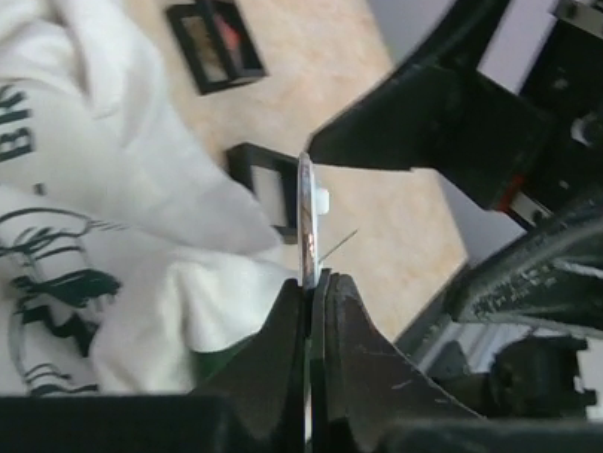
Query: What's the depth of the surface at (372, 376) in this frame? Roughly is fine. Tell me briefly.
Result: It's 89 mm away.
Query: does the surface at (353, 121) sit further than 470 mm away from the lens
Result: no
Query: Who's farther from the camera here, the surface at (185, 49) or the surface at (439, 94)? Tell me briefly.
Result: The surface at (185, 49) is the more distant one.
